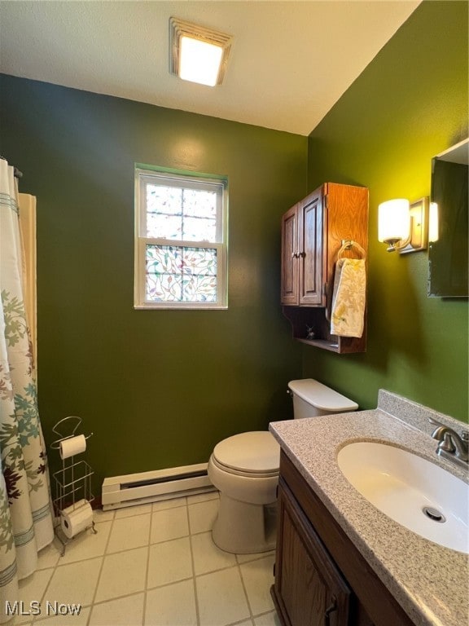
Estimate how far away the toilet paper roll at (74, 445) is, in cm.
138.0
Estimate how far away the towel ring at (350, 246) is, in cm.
126.3
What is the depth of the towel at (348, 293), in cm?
119.8
